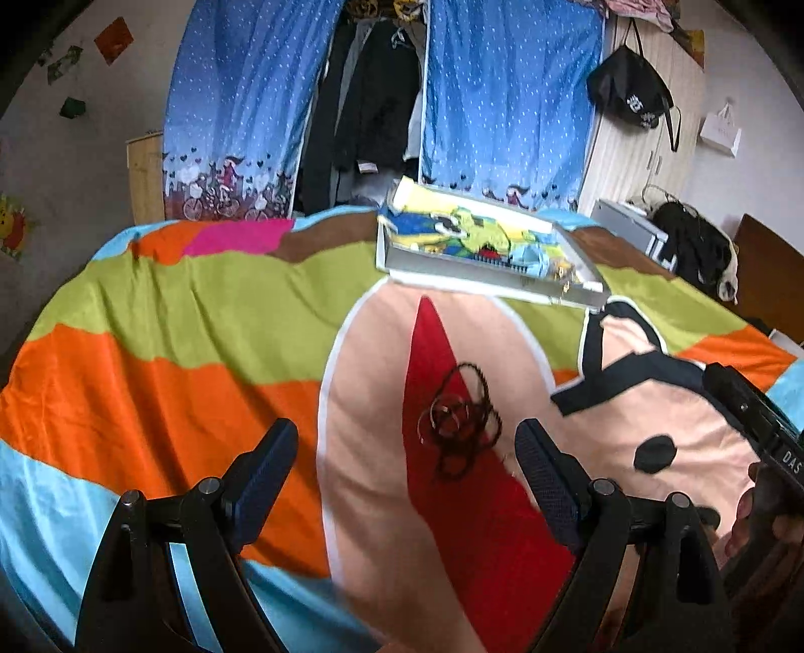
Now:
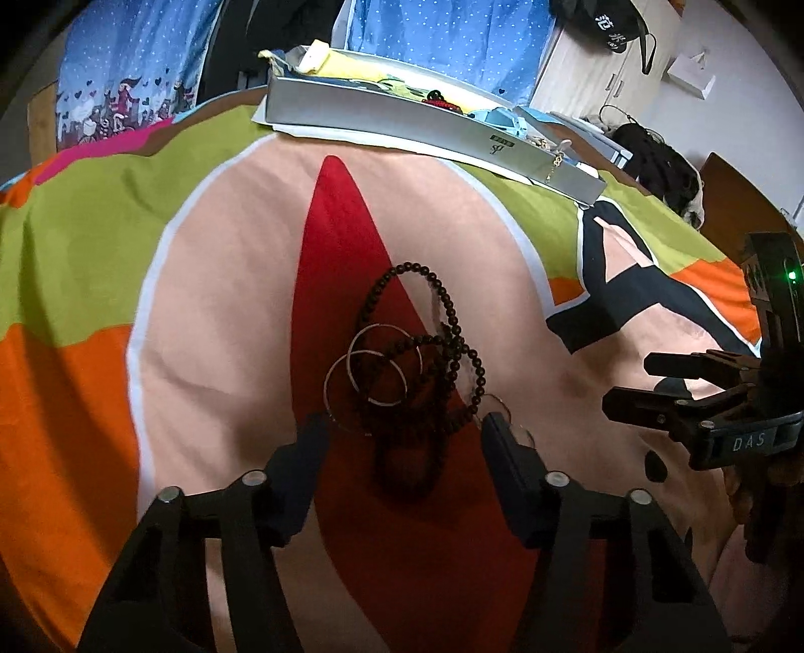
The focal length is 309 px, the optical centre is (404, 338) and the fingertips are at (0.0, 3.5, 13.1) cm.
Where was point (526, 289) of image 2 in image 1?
[536, 378]
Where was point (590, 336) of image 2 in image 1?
[582, 405]
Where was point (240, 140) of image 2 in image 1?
[368, 277]
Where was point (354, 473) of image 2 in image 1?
[427, 465]
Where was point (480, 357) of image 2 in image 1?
[499, 416]
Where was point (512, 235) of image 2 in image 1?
[529, 345]
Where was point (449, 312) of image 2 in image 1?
[485, 390]
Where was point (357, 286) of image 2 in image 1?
[437, 374]
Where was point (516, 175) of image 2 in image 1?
[540, 298]
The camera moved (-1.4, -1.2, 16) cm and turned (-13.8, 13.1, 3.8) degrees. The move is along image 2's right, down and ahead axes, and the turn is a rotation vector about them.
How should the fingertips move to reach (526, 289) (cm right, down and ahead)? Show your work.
Match in image 1: (536, 378)
Lens distortion: too large to triangulate
Depth by eye ≈ 21.5 cm
Right of the camera ≈ 9.1 cm
Down from the camera ≈ -3.7 cm
From the fingertips = (right, down, depth) - fingertips = (9.1, -3.7, 21.5) - (0.0, 3.5, 13.1) = (9.1, -7.2, 8.4) cm
Would closing now pinch that exact spot? no
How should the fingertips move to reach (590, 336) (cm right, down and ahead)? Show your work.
Match in image 1: (582, 405)
Lens distortion: too large to triangulate
Depth by eye ≈ 22.5 cm
Right of the camera ≈ 15.6 cm
Down from the camera ≈ -0.2 cm
From the fingertips = (right, down, depth) - fingertips = (15.6, -0.2, 22.5) - (0.0, 3.5, 13.1) = (15.6, -3.7, 9.4) cm
Would closing now pinch that exact spot? no
